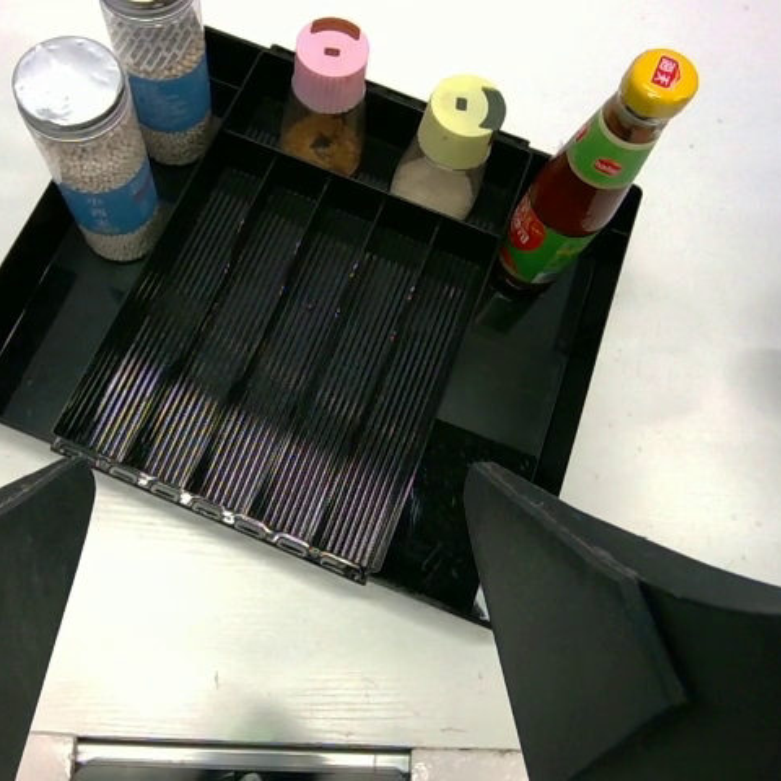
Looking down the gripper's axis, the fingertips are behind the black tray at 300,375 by 0.206 meters.
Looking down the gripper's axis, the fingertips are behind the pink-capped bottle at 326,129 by 0.333 meters.
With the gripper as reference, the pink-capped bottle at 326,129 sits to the right.
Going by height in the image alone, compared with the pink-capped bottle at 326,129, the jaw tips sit lower.
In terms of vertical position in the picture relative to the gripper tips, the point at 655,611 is further down.
